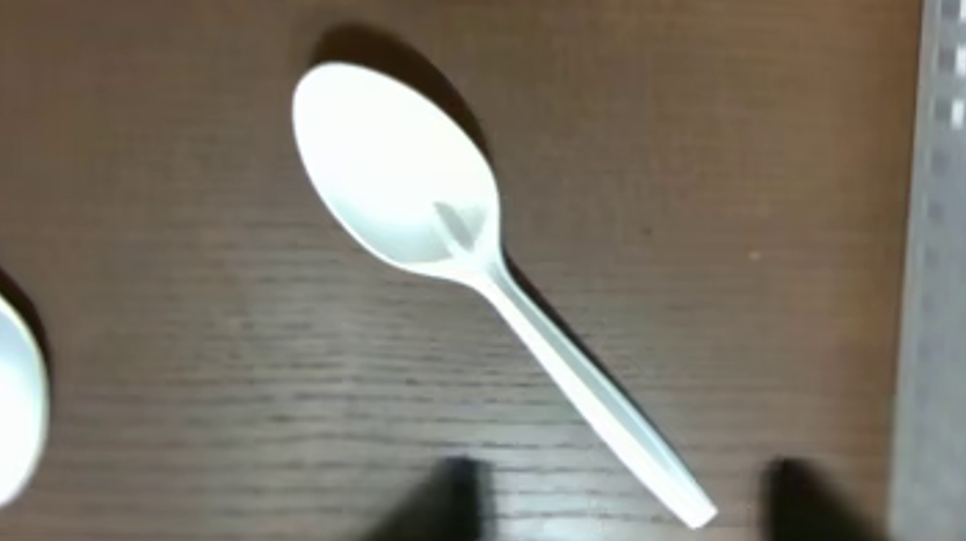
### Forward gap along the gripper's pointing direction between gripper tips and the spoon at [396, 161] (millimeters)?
about 132mm

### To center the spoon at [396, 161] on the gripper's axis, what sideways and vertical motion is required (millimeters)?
left by 54mm, then down by 20mm

